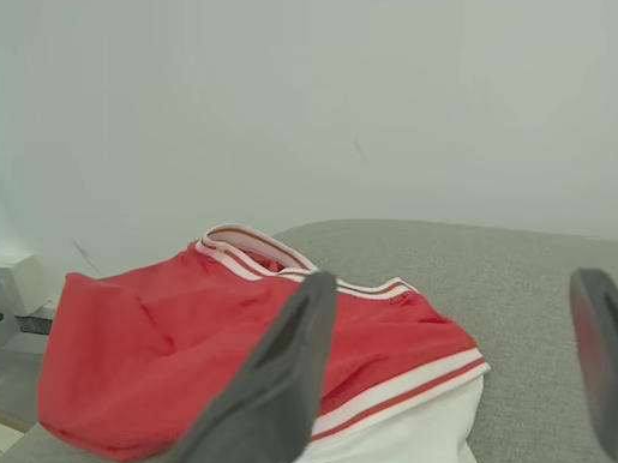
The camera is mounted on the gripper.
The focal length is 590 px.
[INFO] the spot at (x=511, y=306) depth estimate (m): 0.366
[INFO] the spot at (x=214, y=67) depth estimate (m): 0.750
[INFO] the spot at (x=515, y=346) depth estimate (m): 0.325
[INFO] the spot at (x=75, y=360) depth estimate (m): 0.340
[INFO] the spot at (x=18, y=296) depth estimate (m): 1.018
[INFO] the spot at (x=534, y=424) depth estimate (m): 0.268
